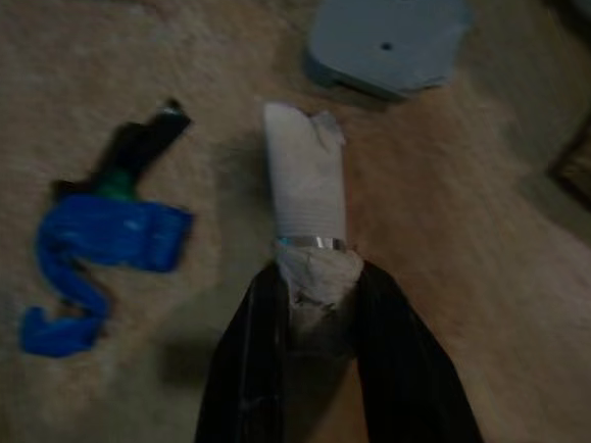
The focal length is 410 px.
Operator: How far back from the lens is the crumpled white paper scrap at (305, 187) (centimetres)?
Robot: About 10.2 centimetres.
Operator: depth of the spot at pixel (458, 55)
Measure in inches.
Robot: Around 5.3 inches.
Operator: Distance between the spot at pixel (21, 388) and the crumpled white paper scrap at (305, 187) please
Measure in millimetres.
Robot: I'd say 93 millimetres.
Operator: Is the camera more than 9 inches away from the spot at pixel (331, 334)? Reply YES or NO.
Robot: NO
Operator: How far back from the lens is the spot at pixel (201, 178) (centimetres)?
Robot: That's 12.6 centimetres.
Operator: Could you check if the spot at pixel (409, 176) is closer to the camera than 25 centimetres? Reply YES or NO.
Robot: YES
